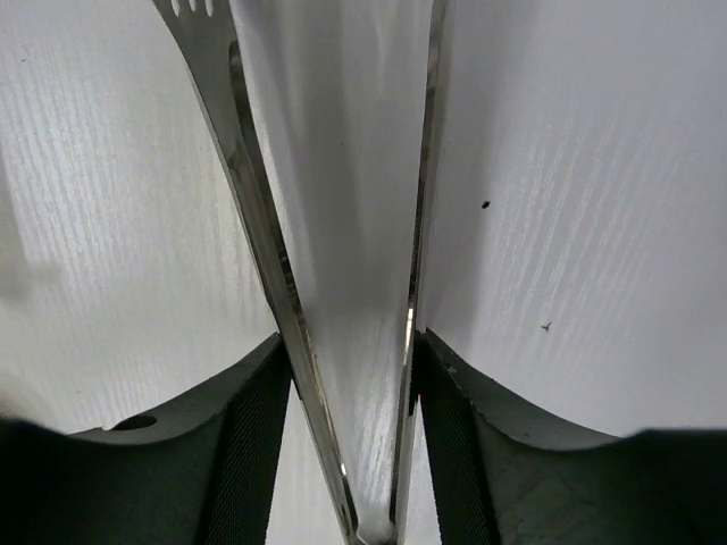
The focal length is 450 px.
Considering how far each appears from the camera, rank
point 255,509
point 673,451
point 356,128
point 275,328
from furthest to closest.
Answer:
point 275,328
point 356,128
point 255,509
point 673,451

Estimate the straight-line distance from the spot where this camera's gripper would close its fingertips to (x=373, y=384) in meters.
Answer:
0.022

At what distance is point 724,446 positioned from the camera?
0.108 feet

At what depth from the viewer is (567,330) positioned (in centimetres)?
14.6

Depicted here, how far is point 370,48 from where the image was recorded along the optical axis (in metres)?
0.108

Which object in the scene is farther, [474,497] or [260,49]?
[260,49]

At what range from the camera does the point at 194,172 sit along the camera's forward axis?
0.124 metres

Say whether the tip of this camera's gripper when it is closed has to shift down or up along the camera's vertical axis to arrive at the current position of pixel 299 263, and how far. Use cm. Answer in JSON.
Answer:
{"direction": "up", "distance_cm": 2.4}

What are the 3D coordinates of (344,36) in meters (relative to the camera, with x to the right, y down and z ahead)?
(-0.004, -0.058, 0.106)

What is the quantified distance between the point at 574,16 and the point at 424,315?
90 mm

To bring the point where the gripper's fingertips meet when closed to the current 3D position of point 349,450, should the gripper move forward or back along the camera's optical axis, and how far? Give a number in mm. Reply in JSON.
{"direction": "forward", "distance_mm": 26}

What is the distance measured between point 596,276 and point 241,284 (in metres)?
0.111

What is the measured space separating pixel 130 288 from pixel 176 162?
0.047 metres

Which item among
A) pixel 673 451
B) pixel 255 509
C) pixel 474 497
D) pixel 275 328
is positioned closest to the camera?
pixel 673 451

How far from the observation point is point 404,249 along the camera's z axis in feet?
0.439

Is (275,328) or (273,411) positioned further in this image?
(275,328)

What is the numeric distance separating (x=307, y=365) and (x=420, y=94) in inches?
3.72

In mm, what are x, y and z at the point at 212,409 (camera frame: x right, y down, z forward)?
(-28, 25, 82)

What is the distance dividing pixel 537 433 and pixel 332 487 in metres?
0.139

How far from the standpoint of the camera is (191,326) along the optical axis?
14.9 cm

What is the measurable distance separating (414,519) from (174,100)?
0.186 metres

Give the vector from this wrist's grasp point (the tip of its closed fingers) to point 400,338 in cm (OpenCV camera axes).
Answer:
(1.6, 0.1, 0.0)

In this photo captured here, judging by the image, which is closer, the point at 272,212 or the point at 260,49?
the point at 260,49

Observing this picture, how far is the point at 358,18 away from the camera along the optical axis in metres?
0.105

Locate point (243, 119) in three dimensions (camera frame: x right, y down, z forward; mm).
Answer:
(-31, -41, 116)

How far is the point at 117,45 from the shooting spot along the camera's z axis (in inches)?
4.27

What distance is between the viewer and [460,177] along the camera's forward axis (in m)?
0.123
